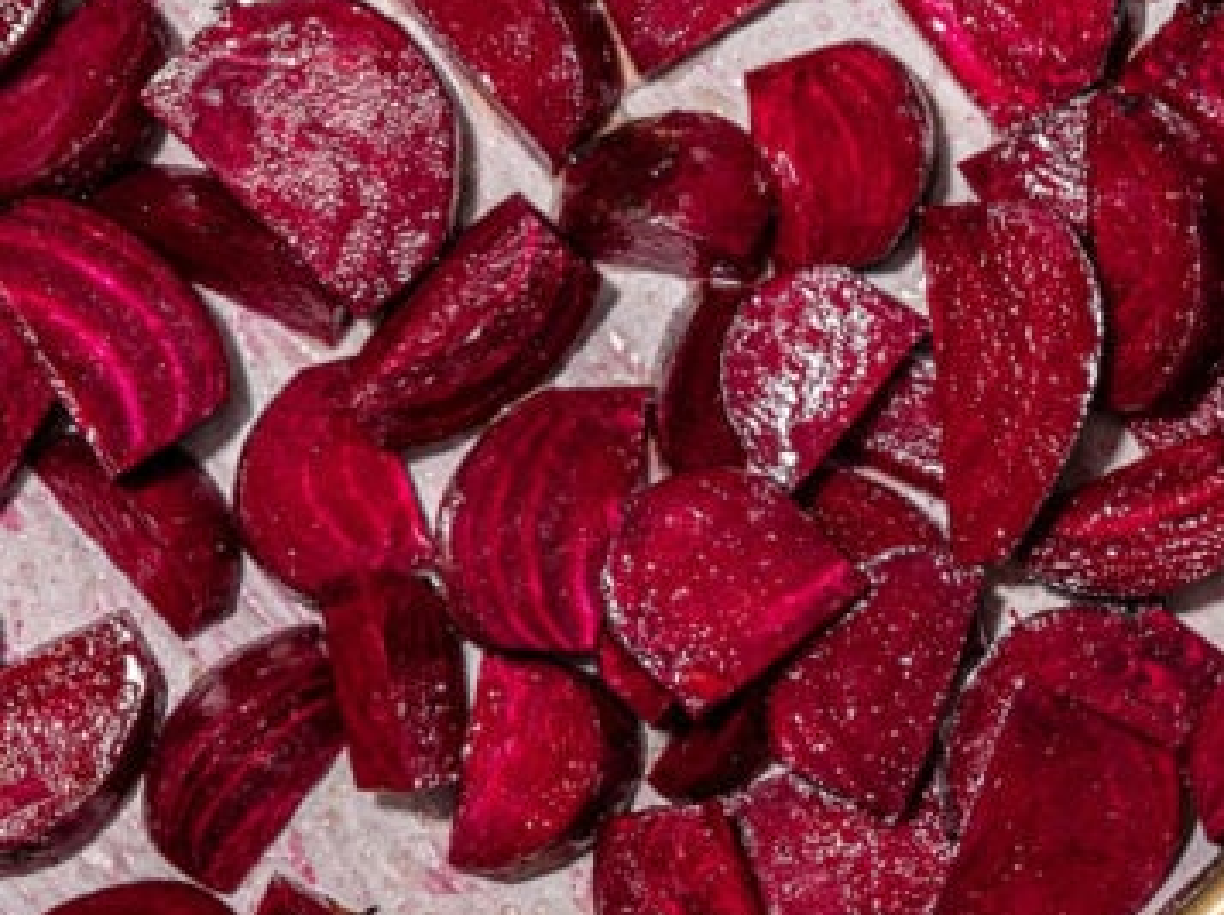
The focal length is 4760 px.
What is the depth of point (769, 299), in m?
0.626
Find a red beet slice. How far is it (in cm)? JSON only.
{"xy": [1009, 361], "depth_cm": 61.9}
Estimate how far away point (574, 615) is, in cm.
62.8
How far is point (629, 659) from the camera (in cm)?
62.7
